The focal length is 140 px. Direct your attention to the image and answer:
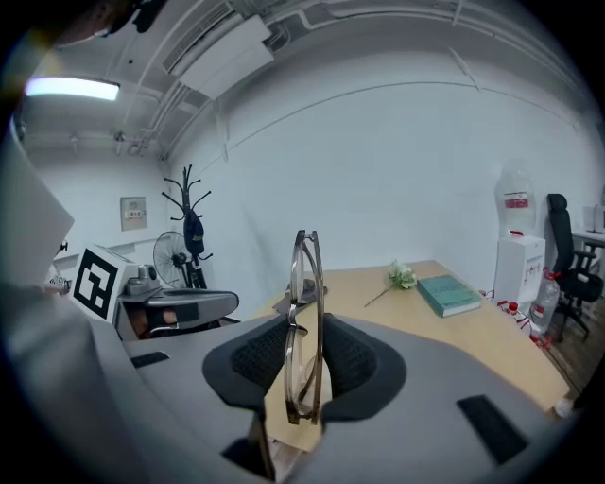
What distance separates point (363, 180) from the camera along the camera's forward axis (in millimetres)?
1018

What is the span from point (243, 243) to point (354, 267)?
1200 mm

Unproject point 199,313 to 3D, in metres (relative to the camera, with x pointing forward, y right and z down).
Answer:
(0.130, -0.117, 0.081)

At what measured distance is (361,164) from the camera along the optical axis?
39.49 inches

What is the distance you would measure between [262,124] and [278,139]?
342 mm

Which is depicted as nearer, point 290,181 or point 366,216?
point 366,216

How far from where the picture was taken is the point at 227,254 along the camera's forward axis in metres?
1.686

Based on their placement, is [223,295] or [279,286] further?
[279,286]

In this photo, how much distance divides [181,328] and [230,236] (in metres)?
1.697

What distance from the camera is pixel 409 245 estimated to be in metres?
0.951

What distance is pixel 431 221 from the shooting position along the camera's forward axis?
865mm

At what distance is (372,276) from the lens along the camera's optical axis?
88.0 cm

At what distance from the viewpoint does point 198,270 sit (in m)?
0.986

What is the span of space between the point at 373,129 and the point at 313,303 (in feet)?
4.415

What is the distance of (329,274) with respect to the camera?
3.539 ft

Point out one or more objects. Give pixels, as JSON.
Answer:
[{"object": "glasses", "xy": [305, 293]}]

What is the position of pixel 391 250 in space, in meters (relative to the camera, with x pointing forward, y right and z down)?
(1.006, 0.679, 0.063)

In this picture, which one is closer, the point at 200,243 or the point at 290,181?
the point at 200,243
